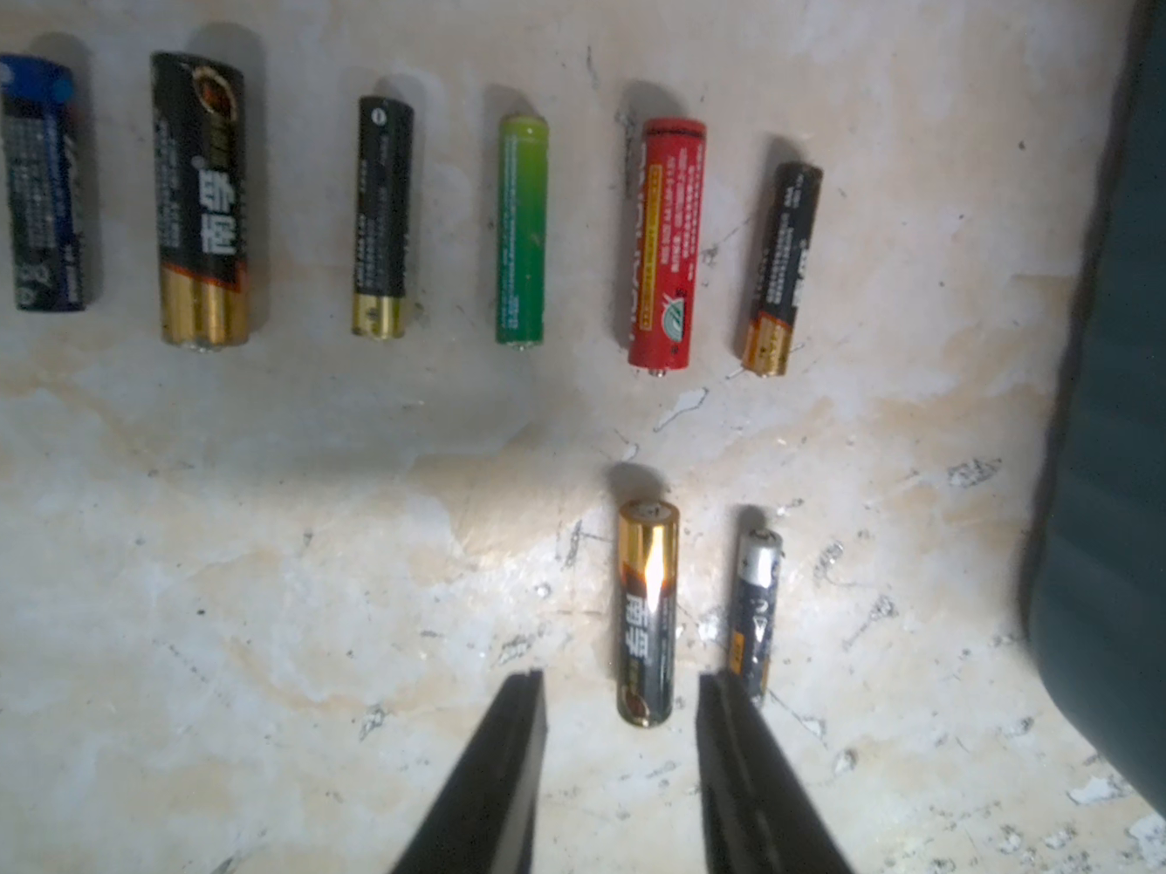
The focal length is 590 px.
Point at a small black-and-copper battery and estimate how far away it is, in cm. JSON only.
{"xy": [648, 524], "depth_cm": 13.0}
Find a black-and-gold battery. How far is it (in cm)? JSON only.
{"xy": [387, 117], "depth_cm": 11.0}
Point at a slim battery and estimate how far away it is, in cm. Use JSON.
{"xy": [37, 85], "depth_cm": 10.2}
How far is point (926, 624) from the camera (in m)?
0.159
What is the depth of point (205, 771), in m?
0.137
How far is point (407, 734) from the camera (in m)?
0.142
